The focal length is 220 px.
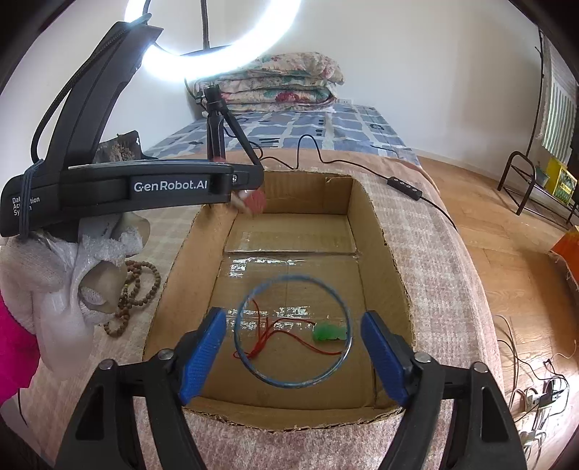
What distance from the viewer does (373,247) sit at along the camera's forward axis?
204 mm

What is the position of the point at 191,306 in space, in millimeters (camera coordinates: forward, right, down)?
(179, -88, 48)

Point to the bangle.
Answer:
[293, 330]

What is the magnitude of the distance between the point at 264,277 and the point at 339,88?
148.8 cm

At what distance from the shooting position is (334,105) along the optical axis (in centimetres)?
111.2

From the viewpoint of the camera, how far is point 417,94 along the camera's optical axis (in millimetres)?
1043

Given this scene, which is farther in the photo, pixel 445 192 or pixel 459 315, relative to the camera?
pixel 445 192

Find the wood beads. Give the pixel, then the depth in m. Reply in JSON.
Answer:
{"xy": [136, 292], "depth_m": 0.221}

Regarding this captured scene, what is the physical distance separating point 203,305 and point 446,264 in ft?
0.94

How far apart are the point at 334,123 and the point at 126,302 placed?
865mm

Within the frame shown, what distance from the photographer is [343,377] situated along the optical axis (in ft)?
0.51

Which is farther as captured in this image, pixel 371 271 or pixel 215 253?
pixel 215 253

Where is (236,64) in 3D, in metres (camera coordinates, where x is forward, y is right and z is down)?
(0.214, -0.073, -0.251)

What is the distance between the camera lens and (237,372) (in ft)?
0.53

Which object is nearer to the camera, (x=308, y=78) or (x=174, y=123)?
(x=308, y=78)

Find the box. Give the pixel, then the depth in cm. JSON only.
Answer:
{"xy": [380, 231], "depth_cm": 19.1}

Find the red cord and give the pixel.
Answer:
(258, 347)

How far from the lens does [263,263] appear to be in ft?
0.80

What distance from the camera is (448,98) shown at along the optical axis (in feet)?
3.19

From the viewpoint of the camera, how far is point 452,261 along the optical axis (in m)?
0.24

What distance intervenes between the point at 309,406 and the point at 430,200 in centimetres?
37.2
